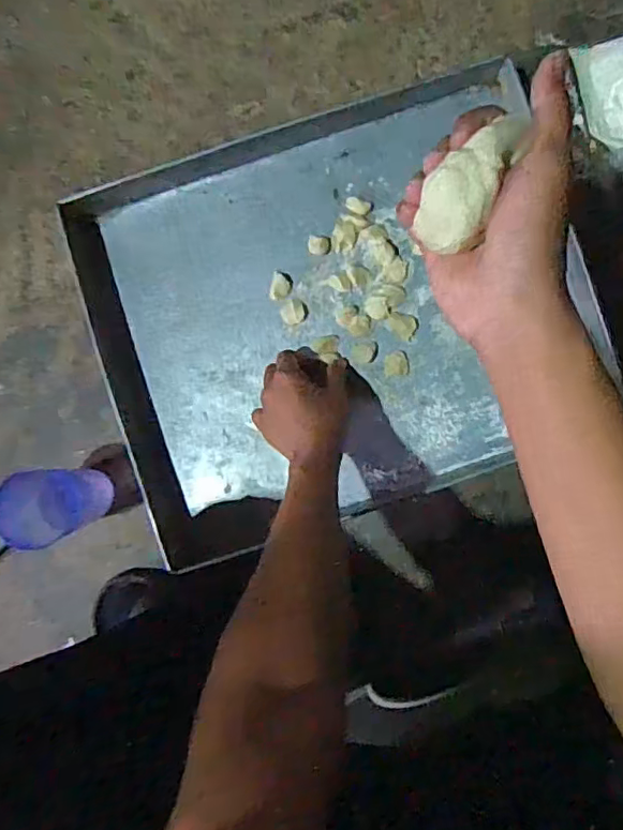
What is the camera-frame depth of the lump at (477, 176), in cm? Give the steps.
Edges: (502, 114), (435, 254)
True size across the line of sight ≈ 7.7 cm
Size in pixels = √((502 - 435)² + (254 - 114)²) = 155 px
Focal length ≈ 610 px
Distance from the camera = focal length · true size / size in pixels = 610 · 7.7 / 155 = 30.3 cm
